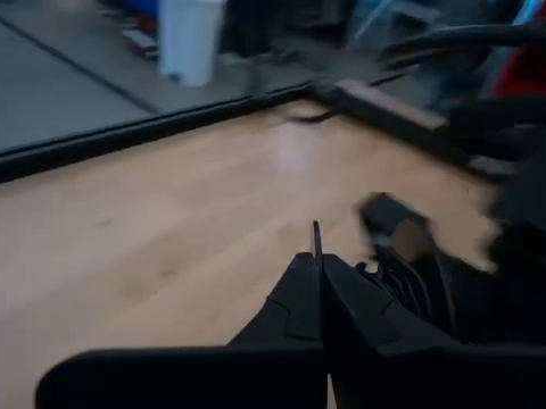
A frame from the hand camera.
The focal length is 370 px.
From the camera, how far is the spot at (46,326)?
8.5 inches

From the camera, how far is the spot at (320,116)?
21.4 inches

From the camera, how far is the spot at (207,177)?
14.7 inches

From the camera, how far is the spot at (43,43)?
110.5 inches

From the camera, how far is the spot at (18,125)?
72.3 inches

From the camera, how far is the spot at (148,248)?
11.1 inches

